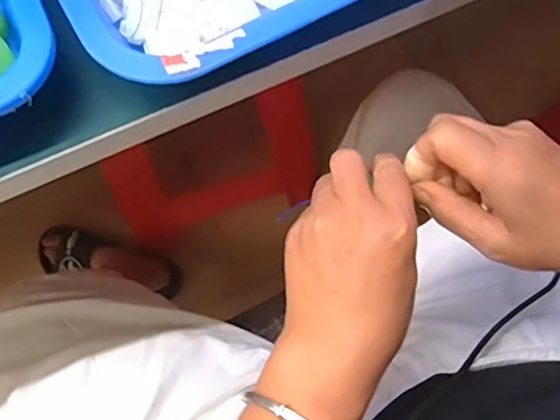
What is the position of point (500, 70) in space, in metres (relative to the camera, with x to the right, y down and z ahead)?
(0.448, -0.278, 1.151)

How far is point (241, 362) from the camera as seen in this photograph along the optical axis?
519 millimetres

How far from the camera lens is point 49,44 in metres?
0.289

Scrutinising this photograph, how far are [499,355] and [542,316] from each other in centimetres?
7.1

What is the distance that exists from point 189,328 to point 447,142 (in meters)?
0.336

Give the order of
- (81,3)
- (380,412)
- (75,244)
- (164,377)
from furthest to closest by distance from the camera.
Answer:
(75,244) → (164,377) → (380,412) → (81,3)

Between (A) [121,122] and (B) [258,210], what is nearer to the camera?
(A) [121,122]

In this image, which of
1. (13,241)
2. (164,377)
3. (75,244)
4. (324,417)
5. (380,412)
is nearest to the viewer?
(324,417)

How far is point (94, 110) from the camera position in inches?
12.62

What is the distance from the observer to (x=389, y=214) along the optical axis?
29.7 cm

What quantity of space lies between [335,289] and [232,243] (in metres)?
0.801

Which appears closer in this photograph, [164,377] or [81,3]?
[81,3]

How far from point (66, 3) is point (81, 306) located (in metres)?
0.330

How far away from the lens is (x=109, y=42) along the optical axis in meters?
0.291

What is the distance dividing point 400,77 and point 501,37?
586 millimetres

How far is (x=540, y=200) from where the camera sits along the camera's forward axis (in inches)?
11.14

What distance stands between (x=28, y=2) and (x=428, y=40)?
101.0 centimetres

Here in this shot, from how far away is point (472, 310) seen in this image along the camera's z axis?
449 millimetres

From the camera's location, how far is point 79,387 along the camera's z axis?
48.7cm

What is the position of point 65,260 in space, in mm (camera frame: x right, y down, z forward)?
(-371, 91, 995)

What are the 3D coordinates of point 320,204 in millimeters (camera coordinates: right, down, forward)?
(23, -2, 313)

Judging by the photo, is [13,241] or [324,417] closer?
[324,417]

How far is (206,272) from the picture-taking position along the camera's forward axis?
3.529 ft
